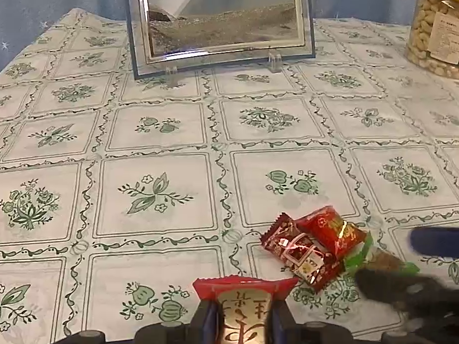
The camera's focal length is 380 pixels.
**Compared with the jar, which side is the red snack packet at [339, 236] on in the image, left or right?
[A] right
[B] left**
[B] left

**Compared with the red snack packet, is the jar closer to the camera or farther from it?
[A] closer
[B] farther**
[B] farther

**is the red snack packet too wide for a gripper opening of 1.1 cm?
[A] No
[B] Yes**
[B] Yes

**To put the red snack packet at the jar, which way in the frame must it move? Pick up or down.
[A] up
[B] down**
[A] up

